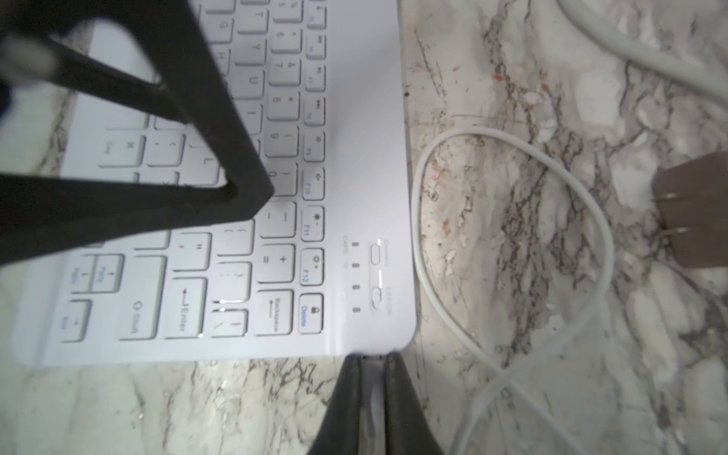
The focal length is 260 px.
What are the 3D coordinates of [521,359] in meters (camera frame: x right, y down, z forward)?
(0.063, 0.050, 0.103)

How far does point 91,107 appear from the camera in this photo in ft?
0.386

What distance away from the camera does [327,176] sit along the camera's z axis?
4.48 inches

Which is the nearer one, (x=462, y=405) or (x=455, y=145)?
(x=462, y=405)

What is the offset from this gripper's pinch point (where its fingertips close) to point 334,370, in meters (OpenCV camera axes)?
(-0.013, 0.002, 0.005)

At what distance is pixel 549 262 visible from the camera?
0.111 m

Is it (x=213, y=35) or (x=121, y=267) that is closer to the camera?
(x=121, y=267)

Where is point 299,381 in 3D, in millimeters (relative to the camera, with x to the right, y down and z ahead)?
(-26, 57, 99)

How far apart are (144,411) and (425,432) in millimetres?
106

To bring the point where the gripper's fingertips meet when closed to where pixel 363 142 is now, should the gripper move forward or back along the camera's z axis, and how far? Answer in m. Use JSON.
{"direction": "forward", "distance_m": 0.023}

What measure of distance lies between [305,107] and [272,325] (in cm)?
9.2

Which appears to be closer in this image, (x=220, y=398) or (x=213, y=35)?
(x=220, y=398)

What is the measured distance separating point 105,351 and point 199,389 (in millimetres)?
39

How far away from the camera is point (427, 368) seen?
4.00 inches

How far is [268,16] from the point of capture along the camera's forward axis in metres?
0.130

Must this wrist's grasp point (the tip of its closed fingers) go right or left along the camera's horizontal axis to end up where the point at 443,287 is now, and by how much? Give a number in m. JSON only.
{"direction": "right", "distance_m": 0.032}

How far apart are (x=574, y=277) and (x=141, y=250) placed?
18.3 centimetres

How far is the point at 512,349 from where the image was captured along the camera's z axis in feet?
0.340

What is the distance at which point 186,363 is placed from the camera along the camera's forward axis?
0.100 metres

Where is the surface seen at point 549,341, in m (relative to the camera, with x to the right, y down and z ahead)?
(0.076, 0.044, 0.105)

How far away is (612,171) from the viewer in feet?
0.398

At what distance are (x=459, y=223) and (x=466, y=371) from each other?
5.7 cm

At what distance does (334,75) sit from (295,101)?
2.3cm

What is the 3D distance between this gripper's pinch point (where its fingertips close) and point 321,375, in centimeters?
1.9

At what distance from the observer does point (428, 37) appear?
0.440 feet
